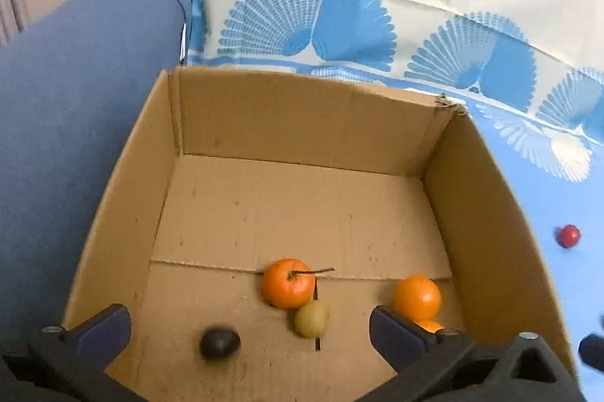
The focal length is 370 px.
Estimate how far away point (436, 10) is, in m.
0.449
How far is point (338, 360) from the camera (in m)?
0.254
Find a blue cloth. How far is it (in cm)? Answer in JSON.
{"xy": [25, 142], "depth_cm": 21.9}
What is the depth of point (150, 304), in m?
0.271
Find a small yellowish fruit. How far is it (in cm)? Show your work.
Location: (311, 320)
Edge pixels: (294, 319), (328, 319)
Size in the image = 328 − 294 = 34 px
Real size ≈ 2.5 cm
Distance = focal length × real size / size in the image = 370 × 2.5 / 34 = 27.2 cm
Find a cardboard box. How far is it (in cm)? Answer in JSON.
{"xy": [239, 171], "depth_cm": 36.4}
